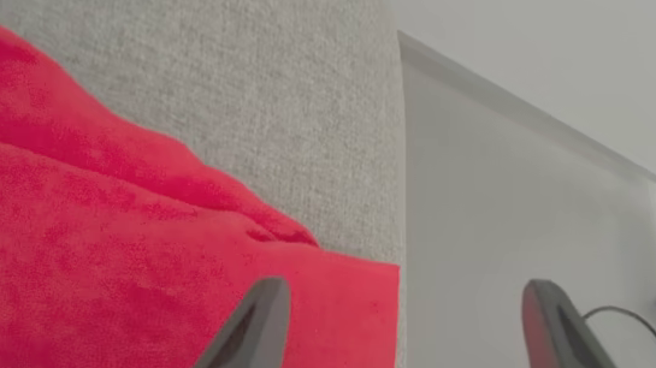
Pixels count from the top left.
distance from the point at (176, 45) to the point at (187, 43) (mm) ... 5
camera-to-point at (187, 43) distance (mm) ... 244
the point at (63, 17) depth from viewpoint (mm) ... 218
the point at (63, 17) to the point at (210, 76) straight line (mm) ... 54
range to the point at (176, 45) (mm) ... 241
